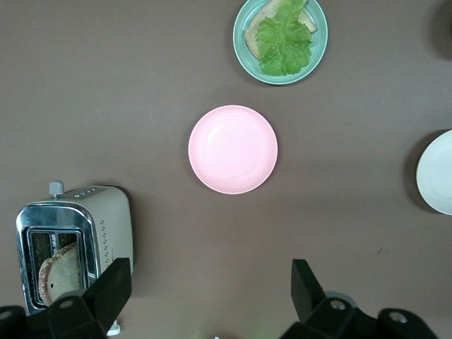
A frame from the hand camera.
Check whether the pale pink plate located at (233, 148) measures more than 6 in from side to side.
Yes.
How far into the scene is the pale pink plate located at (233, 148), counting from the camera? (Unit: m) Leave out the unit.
0.634
